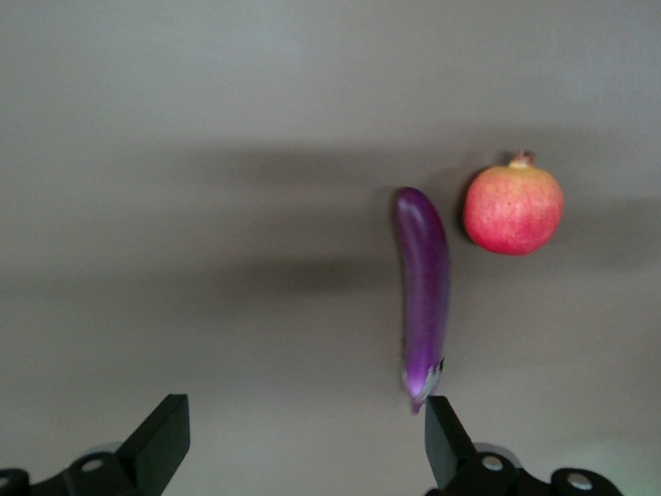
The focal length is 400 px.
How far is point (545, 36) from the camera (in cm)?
32.9
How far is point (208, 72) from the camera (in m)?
0.301
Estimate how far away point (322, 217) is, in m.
0.356
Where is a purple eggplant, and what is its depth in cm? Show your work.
Position in the image: (423, 245)
Opposite edges: (404, 300), (448, 298)
Apparent size = √((448 − 404)² + (300 − 298)²) = 44 px
Physical size ≈ 4.0 cm
Depth = focal length × physical size / apparent size = 400 × 4.0 / 44 = 36.4 cm
